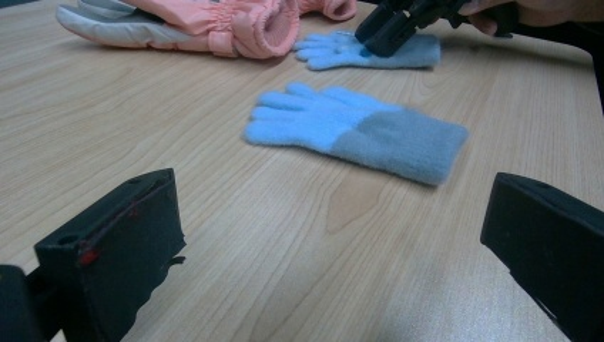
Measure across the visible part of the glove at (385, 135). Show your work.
Physical span ≈ 12.7 cm
Opposite edges: (259, 107), (457, 152)
Apparent span = √((457 − 259)² + (152 − 107)²) = 203 px
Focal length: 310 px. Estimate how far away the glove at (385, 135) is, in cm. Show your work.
Depth = focal length × physical span / apparent span = 310 × 12.7 / 203 = 19.4 cm
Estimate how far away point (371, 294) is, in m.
0.12
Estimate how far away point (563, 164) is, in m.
0.19
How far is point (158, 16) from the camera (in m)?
0.27
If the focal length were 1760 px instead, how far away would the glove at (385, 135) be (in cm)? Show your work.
Depth = focal length × physical span / apparent span = 1760 × 12.7 / 203 = 110.1 cm
